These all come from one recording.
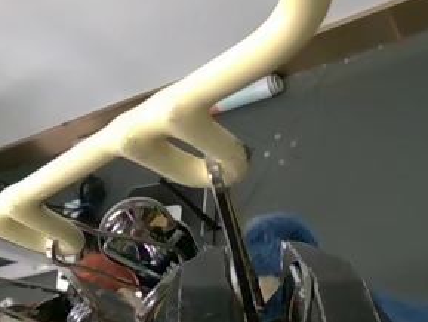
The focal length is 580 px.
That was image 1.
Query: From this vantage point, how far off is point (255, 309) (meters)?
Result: 0.087 metres.
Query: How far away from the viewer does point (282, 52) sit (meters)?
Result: 0.082 metres.
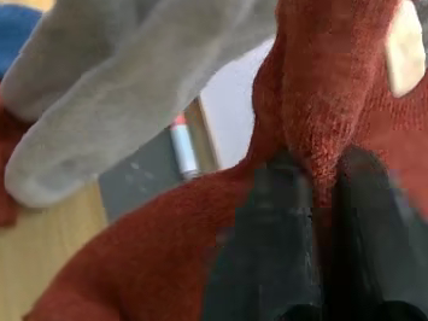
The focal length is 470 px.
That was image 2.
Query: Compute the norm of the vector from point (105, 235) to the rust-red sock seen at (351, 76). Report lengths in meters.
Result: 0.070 metres.
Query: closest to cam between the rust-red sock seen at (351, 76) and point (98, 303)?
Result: The rust-red sock seen at (351, 76).
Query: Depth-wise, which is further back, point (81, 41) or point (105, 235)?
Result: Point (81, 41).
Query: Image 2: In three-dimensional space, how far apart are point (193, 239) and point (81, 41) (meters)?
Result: 0.150 metres.
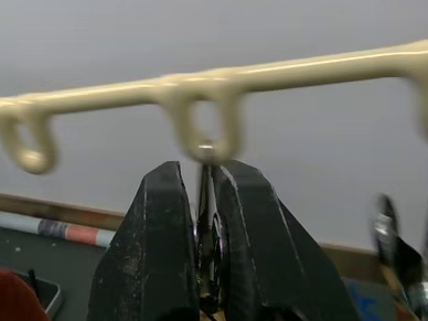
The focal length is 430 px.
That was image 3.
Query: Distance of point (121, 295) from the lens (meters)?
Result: 0.063 metres.
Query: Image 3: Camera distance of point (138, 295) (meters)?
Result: 0.062 metres.
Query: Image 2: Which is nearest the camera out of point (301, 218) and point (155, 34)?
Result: Point (301, 218).
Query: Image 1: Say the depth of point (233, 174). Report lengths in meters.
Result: 0.092 metres.
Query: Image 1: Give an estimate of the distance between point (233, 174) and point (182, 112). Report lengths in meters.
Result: 0.013 metres.
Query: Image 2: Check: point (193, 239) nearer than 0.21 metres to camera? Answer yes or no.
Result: Yes.
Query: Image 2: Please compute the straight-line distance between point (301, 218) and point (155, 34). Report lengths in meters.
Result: 0.140 metres.
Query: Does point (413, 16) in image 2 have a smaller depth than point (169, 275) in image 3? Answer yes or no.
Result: No.
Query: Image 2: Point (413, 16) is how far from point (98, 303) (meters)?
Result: 0.096 metres.
